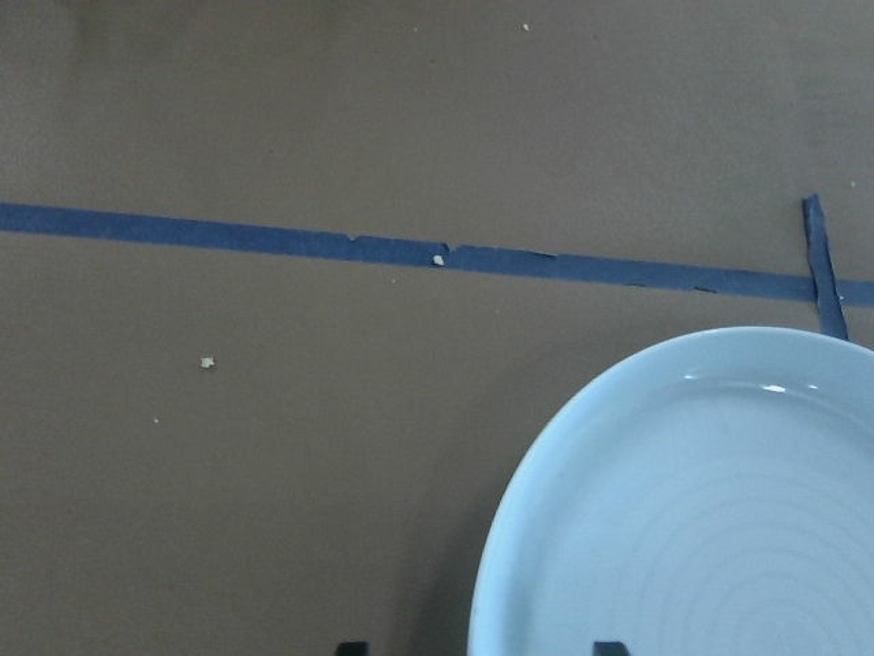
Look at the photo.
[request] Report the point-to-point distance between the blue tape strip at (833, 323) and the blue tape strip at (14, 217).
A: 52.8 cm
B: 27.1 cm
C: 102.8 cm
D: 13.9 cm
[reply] B
